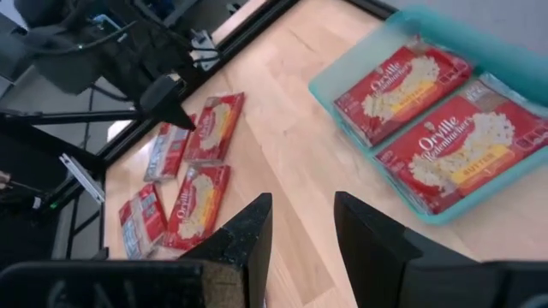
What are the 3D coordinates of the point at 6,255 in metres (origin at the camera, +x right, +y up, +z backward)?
(-2.053, -0.758, -2.091)

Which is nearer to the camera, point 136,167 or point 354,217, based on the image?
point 354,217

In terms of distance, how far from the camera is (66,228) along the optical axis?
8.380 feet

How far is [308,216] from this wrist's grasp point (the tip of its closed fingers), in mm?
280

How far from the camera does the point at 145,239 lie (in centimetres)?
51.1

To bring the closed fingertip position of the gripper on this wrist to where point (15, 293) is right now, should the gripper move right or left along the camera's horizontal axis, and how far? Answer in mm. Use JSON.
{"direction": "left", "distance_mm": 44}

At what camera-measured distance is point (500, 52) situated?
29.3 cm

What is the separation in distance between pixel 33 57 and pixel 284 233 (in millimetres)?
373

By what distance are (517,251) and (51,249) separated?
3.131 meters

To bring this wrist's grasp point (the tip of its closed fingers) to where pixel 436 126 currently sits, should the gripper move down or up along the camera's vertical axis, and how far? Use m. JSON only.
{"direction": "up", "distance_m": 0.055}

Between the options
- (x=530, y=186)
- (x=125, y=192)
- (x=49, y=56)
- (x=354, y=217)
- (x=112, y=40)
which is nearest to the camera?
(x=354, y=217)

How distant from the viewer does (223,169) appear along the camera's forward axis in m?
0.488

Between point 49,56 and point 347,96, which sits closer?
point 49,56

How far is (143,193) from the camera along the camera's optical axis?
23.07 inches

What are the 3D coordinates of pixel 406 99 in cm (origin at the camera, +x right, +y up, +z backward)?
(17.6, 7.6, -36.8)

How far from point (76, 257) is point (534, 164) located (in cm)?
281.9

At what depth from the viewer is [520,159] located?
27.1 cm

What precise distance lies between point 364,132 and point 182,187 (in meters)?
0.344

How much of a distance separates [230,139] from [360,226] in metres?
0.476

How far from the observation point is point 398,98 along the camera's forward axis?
0.374 meters

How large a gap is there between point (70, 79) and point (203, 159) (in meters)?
0.250

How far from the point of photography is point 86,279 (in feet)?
0.114

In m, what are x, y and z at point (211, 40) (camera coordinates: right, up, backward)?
(-0.174, 0.315, -0.748)

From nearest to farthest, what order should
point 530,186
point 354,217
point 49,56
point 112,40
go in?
point 354,217 → point 530,186 → point 49,56 → point 112,40

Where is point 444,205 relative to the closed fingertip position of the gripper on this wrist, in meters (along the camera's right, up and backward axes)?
(0.166, -0.033, -0.176)

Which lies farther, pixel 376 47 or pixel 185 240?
pixel 185 240

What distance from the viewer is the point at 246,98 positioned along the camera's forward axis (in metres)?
0.574
